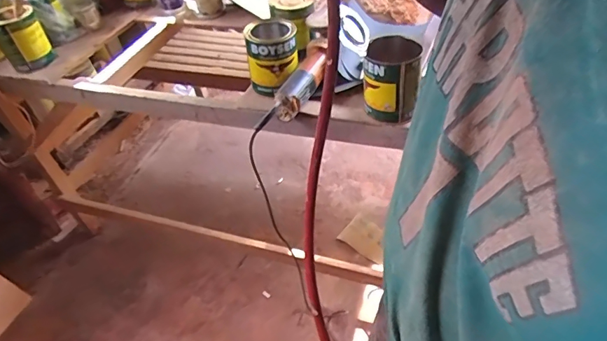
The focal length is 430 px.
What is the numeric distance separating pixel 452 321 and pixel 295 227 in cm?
136.7

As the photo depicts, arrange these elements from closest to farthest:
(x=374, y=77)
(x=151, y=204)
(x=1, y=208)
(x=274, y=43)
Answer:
(x=374, y=77) → (x=274, y=43) → (x=1, y=208) → (x=151, y=204)

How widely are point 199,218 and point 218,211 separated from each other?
79 mm

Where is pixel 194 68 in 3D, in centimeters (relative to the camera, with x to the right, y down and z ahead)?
(-43.5, -40.8, 173.2)

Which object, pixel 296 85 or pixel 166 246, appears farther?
pixel 166 246

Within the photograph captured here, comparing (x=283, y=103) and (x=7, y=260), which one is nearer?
(x=283, y=103)

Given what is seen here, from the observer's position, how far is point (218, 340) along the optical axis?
1.382 m

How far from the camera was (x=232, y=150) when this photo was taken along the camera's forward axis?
2023 millimetres

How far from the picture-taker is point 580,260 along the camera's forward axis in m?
0.170

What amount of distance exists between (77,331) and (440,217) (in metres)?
1.511

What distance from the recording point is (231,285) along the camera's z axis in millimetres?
1526

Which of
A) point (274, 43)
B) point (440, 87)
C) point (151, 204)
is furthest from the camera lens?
point (151, 204)

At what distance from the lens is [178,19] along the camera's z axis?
129.5 cm

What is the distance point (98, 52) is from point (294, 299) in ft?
3.136

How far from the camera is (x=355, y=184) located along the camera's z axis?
1812mm

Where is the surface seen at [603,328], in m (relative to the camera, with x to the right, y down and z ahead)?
(0.114, 0.060, 0.165)

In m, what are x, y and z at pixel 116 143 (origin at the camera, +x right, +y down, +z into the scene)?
(-0.863, -0.127, 2.024)

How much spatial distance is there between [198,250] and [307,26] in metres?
0.954

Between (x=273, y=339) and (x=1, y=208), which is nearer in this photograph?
(x=273, y=339)

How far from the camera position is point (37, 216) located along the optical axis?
1626 millimetres

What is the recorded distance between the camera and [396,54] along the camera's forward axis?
2.522 feet

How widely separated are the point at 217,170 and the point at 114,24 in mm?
807

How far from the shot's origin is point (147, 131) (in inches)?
84.92
